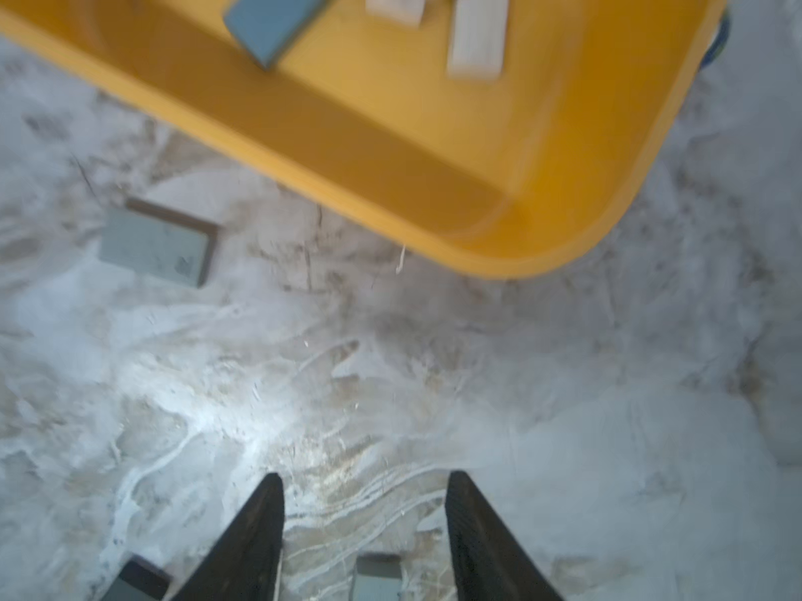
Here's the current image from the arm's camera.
The blue-grey eraser located at (265, 23), left or right of the fingertips, and how much? (in cm) Tell me briefly.
Roughly 4.5 centimetres to the left.
Estimate the distance from the camera to the blue-grey eraser located at (265, 23). (in cm) Tell me briefly.
14.3 centimetres or so.
Looking through the gripper camera, what's the vertical distance between the gripper's aim line and the blue-grey eraser located at (265, 23)? (in cm) Tell me briefly.
12.1 centimetres up in the wrist view.
